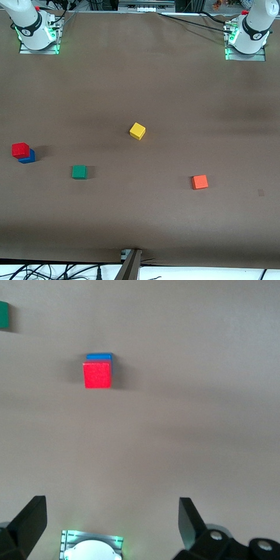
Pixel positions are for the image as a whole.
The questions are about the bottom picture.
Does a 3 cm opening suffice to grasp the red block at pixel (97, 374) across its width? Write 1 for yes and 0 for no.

0

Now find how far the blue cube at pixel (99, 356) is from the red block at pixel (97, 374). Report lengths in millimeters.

It comes to 57 mm.

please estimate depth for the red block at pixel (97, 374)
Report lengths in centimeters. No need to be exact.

43 cm, roughly.

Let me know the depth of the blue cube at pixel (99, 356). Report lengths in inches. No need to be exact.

18 in or so.

